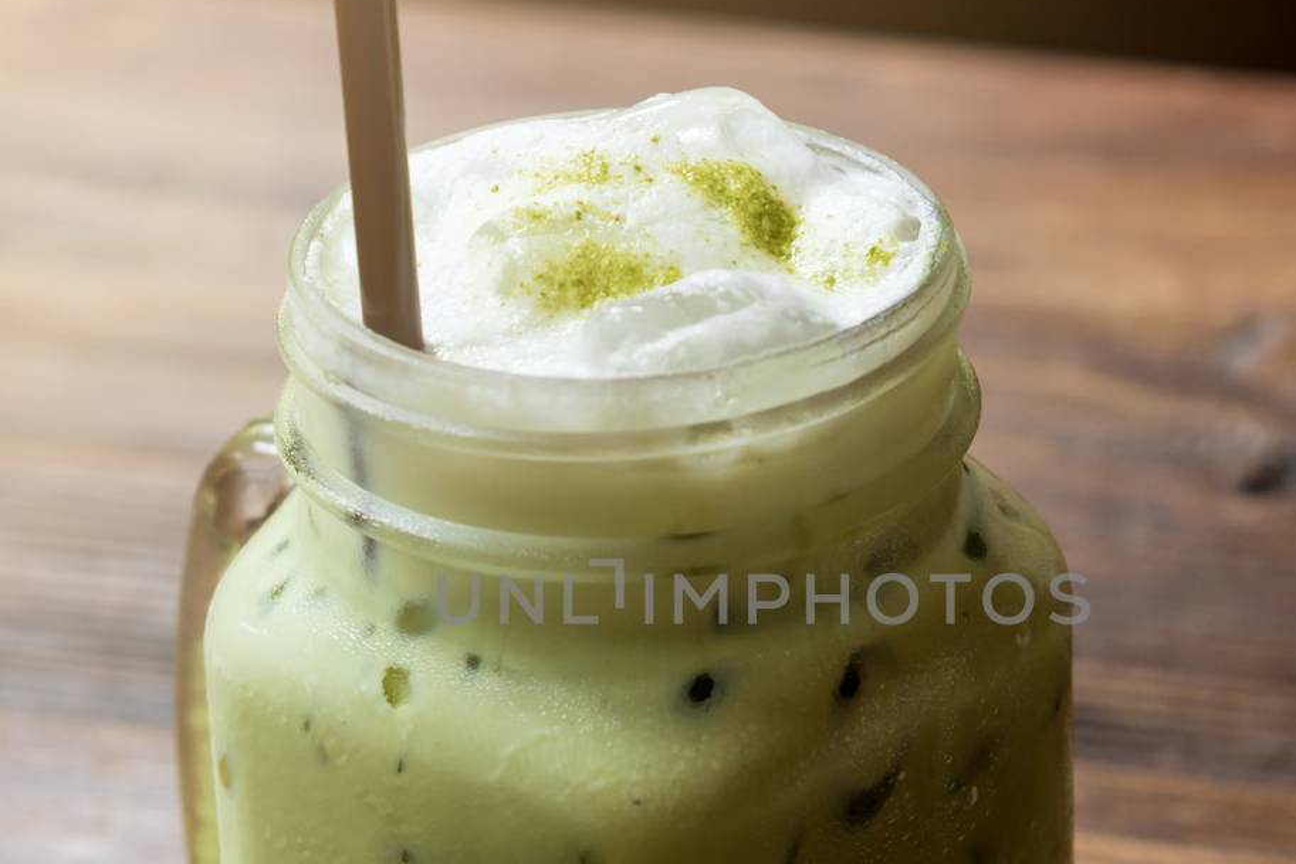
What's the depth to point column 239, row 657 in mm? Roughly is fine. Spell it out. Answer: three hundred ninety-one millimetres
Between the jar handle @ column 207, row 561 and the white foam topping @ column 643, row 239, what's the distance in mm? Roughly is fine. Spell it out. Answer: eighty millimetres
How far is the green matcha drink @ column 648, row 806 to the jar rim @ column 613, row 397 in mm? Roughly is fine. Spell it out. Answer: thirty-nine millimetres
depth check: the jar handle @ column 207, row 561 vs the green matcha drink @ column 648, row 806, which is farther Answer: the jar handle
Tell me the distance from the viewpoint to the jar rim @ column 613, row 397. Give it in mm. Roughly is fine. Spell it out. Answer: three hundred fifty-nine millimetres
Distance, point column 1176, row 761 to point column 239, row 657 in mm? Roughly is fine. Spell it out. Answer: one hundred seventy-seven millimetres
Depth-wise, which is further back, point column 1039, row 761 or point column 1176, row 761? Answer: point column 1176, row 761
